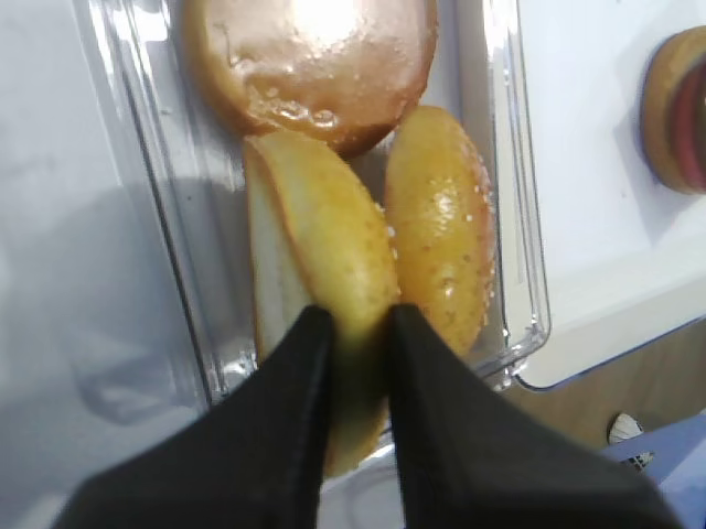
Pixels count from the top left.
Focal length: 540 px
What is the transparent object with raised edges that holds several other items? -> A clear plastic tray
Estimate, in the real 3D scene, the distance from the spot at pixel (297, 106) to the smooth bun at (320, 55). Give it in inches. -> 0.7 inches.
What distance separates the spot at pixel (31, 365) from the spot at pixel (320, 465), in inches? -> 4.4 inches.
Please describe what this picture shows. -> Dark gripper fingers are positioned around an elongated yellow, bread-like item in a clear container that also holds other glossy, bread-like items, with a white surface nearby.
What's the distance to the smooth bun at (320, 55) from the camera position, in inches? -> 7.0 inches.
